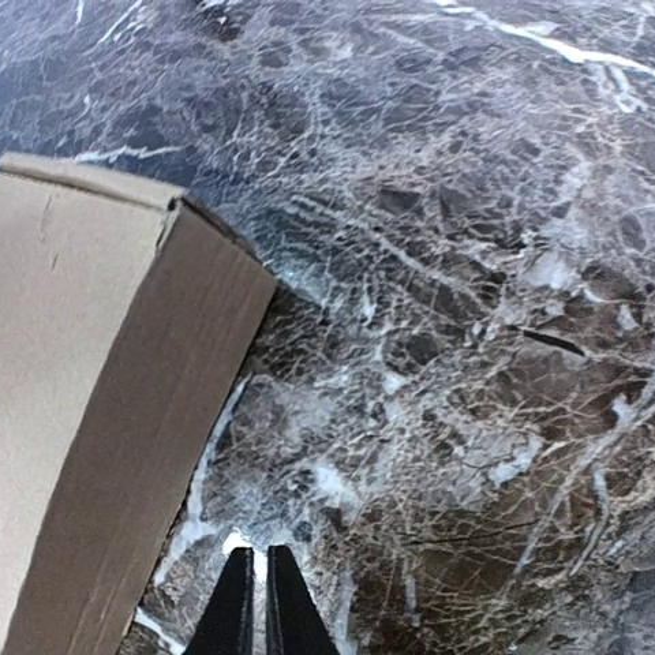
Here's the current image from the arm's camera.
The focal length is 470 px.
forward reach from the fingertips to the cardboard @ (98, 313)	24 mm.
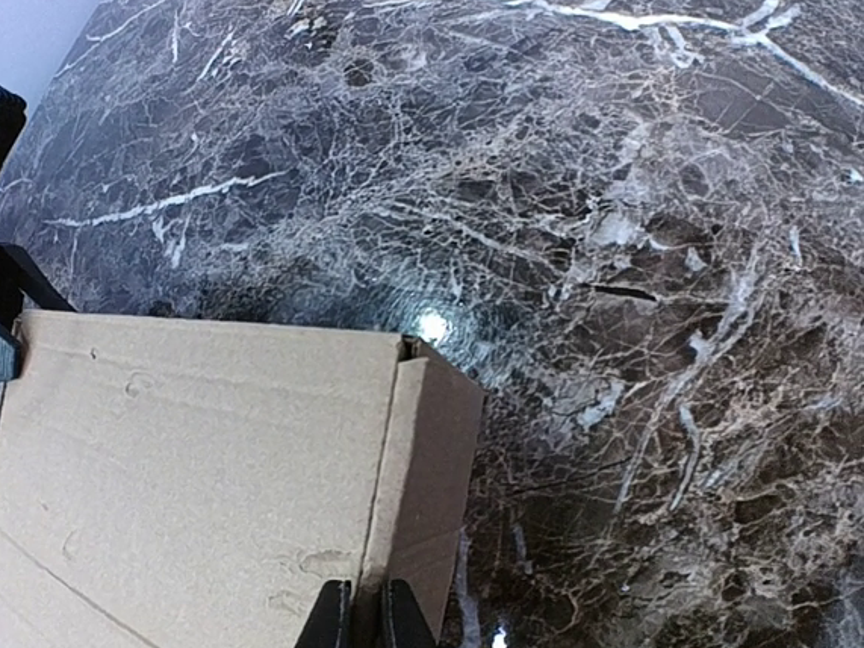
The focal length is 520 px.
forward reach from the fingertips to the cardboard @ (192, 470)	31 mm.
